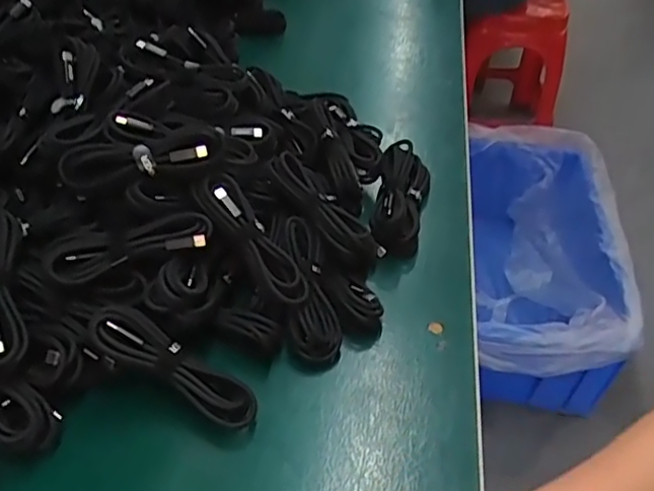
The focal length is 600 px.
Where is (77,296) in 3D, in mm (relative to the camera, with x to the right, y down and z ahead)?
(-167, 34, 402)

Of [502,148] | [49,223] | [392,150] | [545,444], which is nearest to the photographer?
[49,223]

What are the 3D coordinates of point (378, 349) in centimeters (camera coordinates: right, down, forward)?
(3.6, 7.3, 42.3)

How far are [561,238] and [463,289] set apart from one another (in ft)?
3.654

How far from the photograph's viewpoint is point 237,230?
0.421 m

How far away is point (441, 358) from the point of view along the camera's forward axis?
420mm

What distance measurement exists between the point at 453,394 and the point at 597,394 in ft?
3.059

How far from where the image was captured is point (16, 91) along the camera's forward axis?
0.486 meters

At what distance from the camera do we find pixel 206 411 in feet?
1.208

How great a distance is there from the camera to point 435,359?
42.0 centimetres

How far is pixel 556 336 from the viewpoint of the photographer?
3.489 ft

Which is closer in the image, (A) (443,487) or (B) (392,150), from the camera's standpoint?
(A) (443,487)

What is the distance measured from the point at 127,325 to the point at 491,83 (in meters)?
1.965

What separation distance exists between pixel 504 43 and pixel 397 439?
1572 millimetres

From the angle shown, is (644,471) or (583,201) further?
(583,201)

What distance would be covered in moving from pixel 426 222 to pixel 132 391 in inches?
10.59

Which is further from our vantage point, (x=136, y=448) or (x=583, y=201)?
(x=583, y=201)

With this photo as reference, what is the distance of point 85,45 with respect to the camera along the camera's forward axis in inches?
18.32

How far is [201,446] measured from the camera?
36.5 cm

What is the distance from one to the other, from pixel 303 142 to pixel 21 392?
30.1 centimetres

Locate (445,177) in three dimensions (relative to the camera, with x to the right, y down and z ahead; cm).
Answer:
(11.0, -6.4, 55.8)

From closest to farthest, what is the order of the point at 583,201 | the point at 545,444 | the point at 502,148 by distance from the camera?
the point at 545,444 < the point at 583,201 < the point at 502,148

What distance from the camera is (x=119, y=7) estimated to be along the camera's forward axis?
0.651 metres
